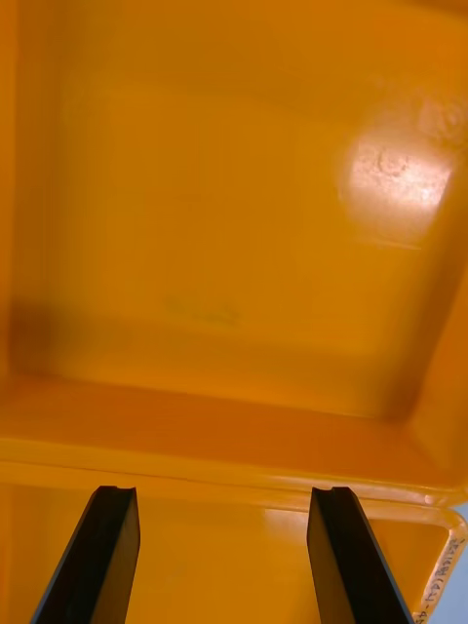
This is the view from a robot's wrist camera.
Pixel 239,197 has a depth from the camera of 24.2 centimetres.
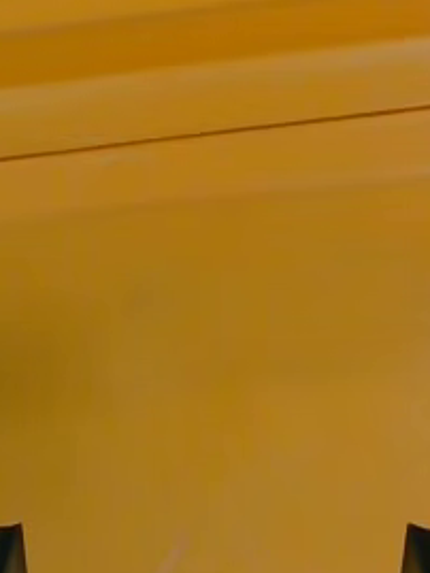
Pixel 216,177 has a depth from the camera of 18.2 centimetres.
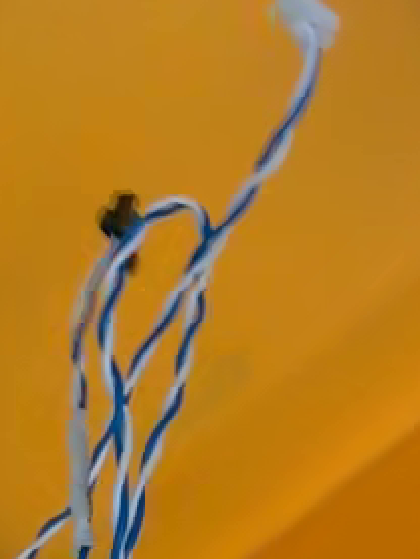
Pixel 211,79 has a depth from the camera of 24.0 centimetres.
